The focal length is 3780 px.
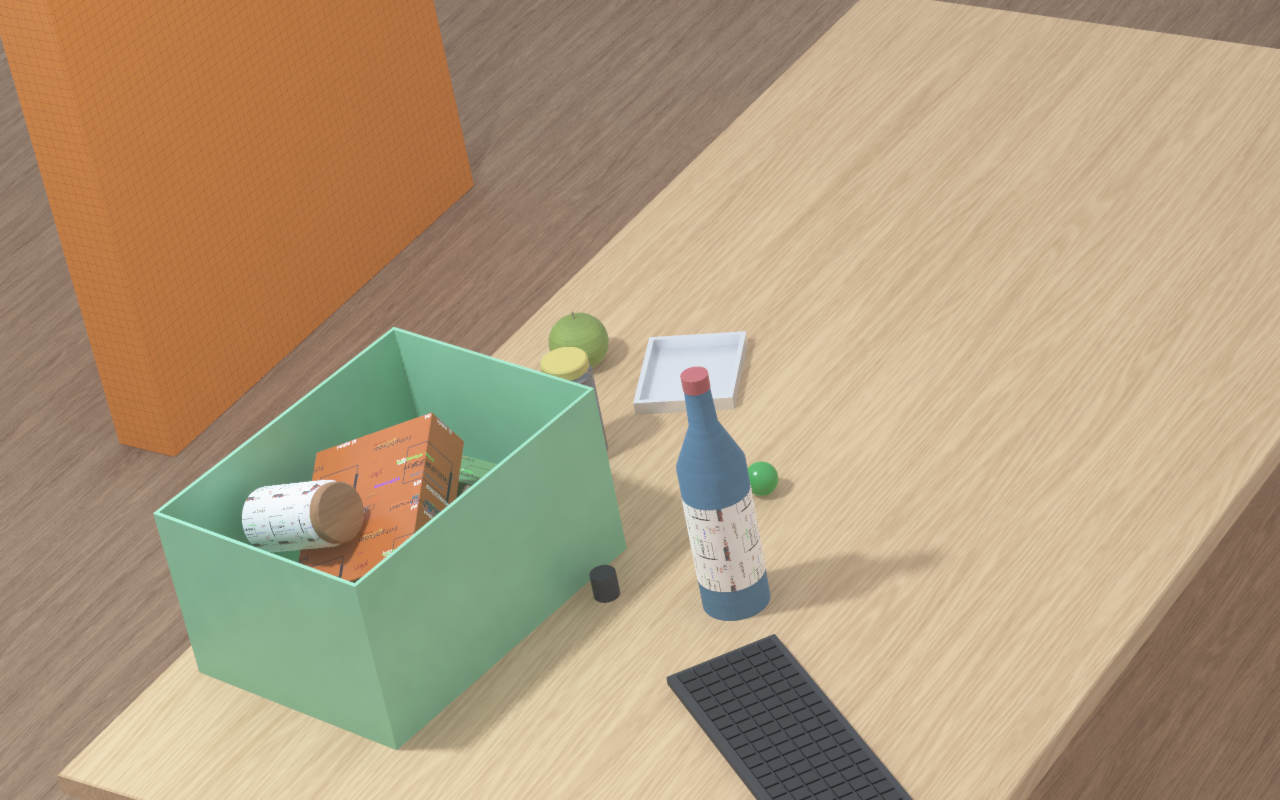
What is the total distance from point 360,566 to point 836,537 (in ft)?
1.780

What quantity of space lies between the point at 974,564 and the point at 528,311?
75.19 inches

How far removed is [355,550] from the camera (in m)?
4.107

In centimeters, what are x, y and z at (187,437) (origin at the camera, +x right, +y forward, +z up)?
(-69.2, 577.9, -5.7)

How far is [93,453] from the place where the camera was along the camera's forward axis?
581.4 centimetres

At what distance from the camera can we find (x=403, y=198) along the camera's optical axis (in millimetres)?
6141

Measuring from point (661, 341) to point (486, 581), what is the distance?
0.609 meters

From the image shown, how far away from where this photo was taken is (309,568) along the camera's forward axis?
396.2 centimetres

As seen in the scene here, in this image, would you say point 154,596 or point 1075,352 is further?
point 154,596

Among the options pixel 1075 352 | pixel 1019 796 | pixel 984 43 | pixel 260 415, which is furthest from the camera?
pixel 260 415

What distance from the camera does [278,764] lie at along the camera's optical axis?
4055mm

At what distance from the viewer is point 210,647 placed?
417.3cm

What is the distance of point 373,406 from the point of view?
14.225ft

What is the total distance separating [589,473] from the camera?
4.191m

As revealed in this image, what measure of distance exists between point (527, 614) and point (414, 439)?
23.0cm

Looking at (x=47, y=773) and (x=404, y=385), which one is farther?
(x=47, y=773)

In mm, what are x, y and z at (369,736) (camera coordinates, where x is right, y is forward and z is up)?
(-291, 4061, -362)
